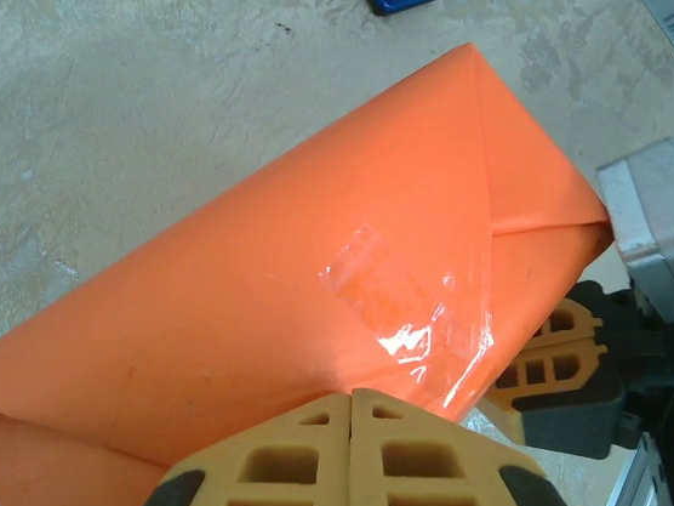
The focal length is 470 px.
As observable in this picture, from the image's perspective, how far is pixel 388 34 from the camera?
0.315 m

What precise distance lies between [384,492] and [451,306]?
0.055m

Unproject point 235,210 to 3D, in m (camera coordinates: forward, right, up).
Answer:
(0.098, -0.021, 0.009)

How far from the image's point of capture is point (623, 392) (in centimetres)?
15.8

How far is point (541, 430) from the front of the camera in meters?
0.184

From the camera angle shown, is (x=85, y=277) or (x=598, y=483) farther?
(x=598, y=483)

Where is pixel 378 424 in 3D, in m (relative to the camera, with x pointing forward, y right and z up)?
(0.077, 0.007, -0.028)

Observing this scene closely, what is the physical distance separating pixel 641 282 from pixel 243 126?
0.674ft

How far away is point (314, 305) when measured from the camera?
9.5cm

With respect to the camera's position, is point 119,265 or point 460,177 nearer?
point 119,265

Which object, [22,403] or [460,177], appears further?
[460,177]

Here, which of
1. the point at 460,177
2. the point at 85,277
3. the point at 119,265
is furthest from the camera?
the point at 85,277

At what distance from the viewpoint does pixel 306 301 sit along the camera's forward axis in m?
0.094

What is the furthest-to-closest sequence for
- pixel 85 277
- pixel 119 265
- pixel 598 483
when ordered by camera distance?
pixel 598 483, pixel 85 277, pixel 119 265

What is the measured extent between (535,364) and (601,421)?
0.029 meters

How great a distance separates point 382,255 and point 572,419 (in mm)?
120

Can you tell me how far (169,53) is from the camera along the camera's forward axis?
0.821 feet

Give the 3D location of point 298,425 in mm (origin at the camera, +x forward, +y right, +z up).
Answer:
(78, -6, -28)

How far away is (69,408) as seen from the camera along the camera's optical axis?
0.260 feet

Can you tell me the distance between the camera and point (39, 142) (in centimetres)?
21.8

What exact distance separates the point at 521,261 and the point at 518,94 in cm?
28.5

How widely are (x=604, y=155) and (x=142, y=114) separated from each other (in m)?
0.356

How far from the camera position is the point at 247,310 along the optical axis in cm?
9.1
